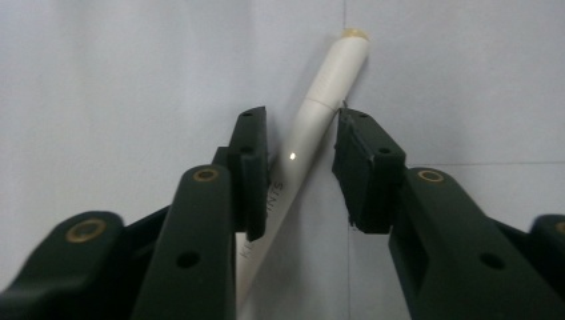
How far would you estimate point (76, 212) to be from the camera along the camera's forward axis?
0.363 feet

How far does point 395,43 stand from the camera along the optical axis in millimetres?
106

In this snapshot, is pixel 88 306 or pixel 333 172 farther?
pixel 333 172

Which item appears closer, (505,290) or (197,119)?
(505,290)

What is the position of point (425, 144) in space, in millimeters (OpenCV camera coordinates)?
(53, -6, 106)

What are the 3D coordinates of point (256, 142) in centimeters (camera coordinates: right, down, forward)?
(-0.7, -0.5, 7.6)

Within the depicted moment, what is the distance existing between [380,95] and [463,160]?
1.53 inches

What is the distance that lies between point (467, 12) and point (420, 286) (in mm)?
99

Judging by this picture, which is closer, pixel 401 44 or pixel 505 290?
pixel 505 290

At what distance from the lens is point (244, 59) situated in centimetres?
10.7

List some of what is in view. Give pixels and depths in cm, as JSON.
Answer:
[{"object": "white marker pen", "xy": [313, 120], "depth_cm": 9.7}]

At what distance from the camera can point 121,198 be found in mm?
110

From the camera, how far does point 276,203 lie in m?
0.09

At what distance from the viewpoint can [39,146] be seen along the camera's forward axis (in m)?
0.11

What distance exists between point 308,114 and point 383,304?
0.250 feet

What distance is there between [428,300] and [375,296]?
0.186 feet

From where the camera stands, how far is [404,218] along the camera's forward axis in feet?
0.23

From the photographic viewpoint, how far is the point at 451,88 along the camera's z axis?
0.347ft
